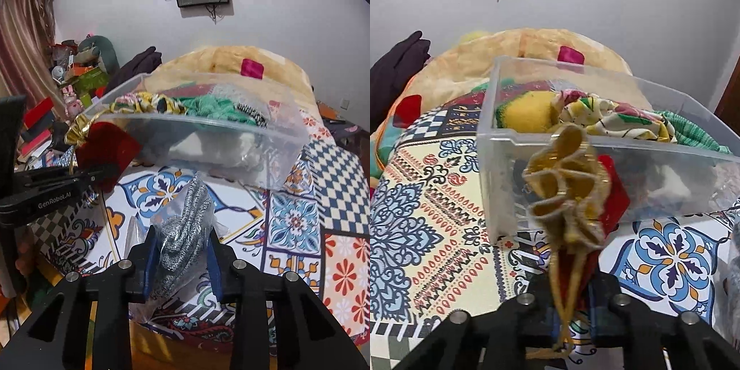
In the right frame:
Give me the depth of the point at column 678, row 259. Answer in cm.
14.2 centimeters
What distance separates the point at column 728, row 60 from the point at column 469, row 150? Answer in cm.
238.6 centimeters
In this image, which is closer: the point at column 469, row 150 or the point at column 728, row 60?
The point at column 469, row 150
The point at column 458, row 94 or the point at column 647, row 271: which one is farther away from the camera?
The point at column 458, row 94
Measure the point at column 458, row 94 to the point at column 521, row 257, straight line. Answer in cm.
46.0 centimeters
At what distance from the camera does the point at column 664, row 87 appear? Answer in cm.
24.5 centimeters
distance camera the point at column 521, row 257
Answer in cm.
12.9 centimeters
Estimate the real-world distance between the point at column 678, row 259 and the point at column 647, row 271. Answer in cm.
3.2 centimeters
